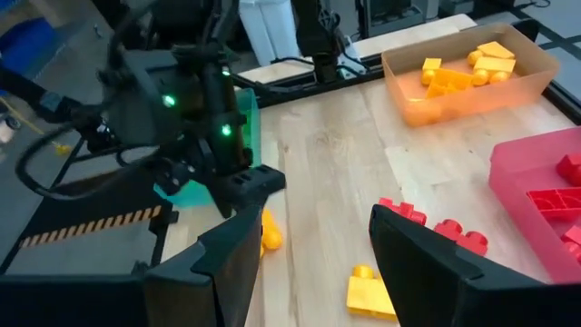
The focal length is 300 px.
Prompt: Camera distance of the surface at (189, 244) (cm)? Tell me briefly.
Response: 51.1 cm, roughly.

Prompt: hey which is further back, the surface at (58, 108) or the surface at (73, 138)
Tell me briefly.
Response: The surface at (73, 138) is deeper.

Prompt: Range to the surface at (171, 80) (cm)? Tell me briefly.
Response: 24.9 cm or so.

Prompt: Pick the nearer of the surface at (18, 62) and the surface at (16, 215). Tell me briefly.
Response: I'd say the surface at (16, 215).

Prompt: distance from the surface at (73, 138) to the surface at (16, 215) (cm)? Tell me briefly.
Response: About 78.3 cm apart.

